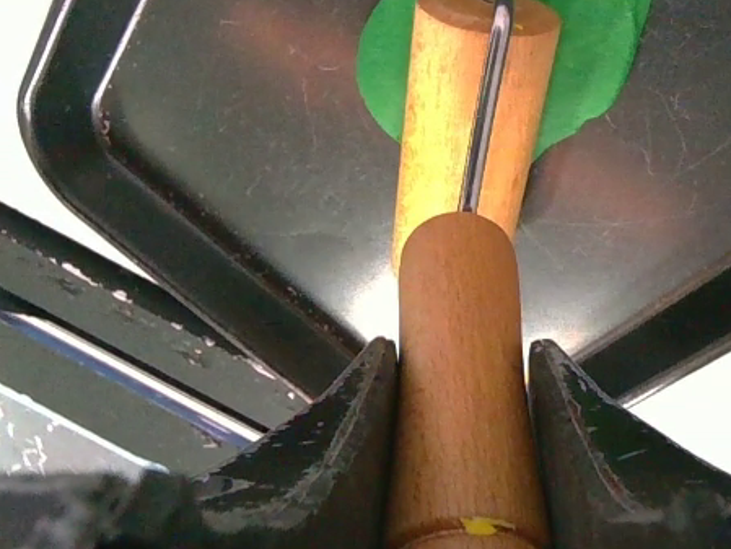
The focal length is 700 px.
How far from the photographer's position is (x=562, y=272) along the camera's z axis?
252 mm

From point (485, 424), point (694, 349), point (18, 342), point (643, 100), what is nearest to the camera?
point (485, 424)

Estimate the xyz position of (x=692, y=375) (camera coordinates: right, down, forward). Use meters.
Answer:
(0.126, 0.039, 0.255)

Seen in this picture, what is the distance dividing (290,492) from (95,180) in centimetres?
26.1

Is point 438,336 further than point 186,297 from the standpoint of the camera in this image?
No

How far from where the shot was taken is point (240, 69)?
258mm

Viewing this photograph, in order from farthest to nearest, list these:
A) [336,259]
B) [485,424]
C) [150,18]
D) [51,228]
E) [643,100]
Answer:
[51,228]
[336,259]
[150,18]
[643,100]
[485,424]

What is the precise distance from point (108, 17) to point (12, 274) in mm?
171

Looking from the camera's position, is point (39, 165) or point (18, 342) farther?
point (18, 342)

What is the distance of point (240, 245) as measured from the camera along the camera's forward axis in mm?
310

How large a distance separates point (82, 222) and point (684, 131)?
26.3cm

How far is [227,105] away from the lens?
0.884 feet

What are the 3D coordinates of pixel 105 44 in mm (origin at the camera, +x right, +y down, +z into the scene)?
(-94, -85, 272)

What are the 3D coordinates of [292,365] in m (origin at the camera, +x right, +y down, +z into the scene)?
(-0.030, 0.040, 0.315)

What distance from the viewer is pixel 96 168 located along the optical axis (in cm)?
30.8

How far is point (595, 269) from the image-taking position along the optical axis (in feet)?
0.806

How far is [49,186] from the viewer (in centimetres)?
30.0

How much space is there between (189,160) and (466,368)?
0.201m

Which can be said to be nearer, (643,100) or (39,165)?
(643,100)

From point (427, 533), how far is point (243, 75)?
0.199 metres

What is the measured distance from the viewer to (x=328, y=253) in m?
0.292

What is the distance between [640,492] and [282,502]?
0.036 m

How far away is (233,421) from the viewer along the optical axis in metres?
0.381
